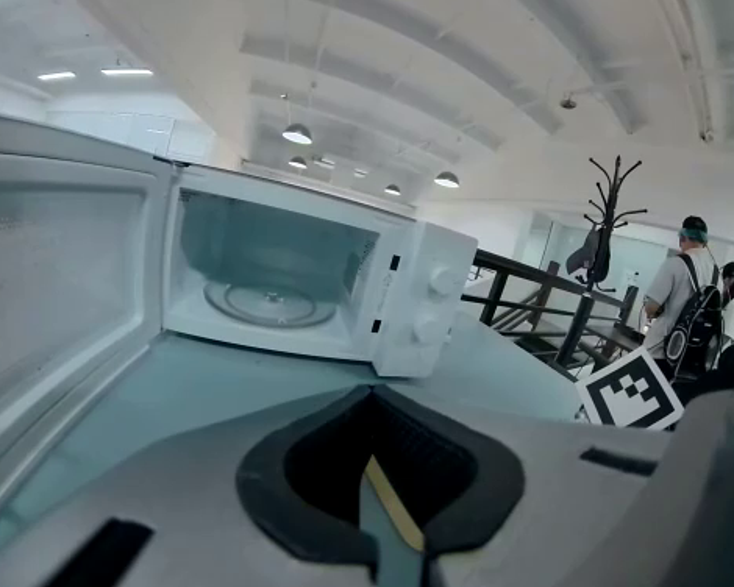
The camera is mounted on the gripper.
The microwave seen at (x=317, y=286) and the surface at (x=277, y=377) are 0.29m apart.
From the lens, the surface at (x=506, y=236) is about 4.71m away.
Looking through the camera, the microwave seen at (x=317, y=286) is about 0.56m away.
